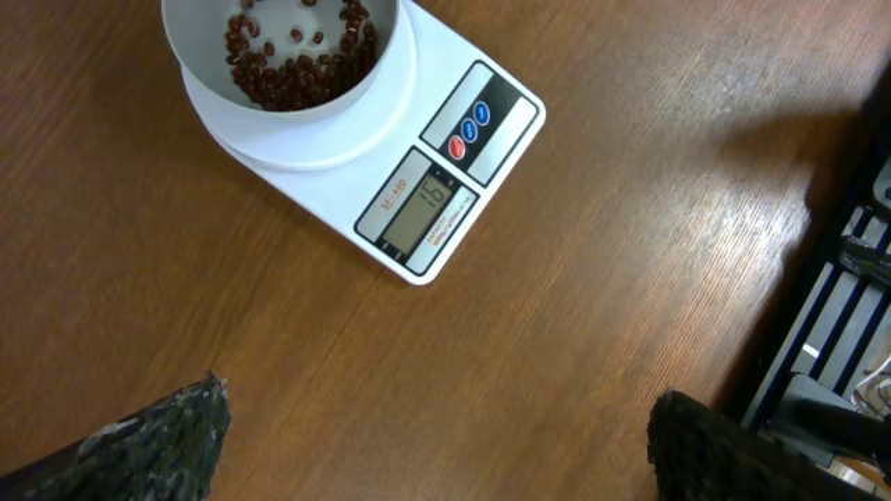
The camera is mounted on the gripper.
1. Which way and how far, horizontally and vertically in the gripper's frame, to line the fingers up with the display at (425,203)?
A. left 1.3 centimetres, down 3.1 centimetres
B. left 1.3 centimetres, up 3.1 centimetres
A
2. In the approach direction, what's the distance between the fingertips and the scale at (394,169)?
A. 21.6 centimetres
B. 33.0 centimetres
A
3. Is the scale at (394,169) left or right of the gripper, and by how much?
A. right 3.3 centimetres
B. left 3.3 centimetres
B
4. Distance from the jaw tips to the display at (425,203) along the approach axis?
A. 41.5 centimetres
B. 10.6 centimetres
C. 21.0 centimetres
C
